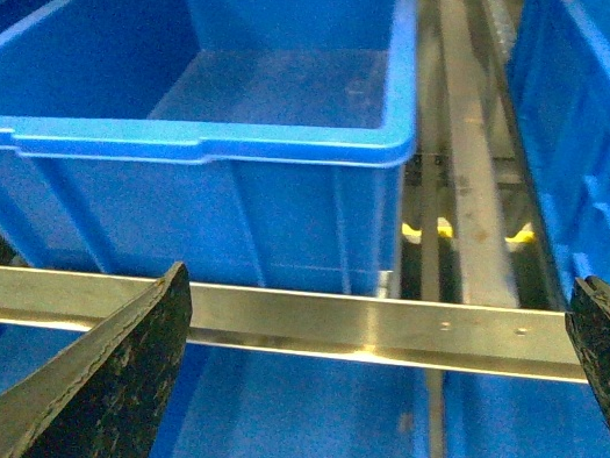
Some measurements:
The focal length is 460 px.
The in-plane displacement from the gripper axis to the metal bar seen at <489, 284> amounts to 9.9 centimeters right and 16.2 centimeters down.
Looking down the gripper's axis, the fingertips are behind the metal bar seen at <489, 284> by 18.0 centimeters.
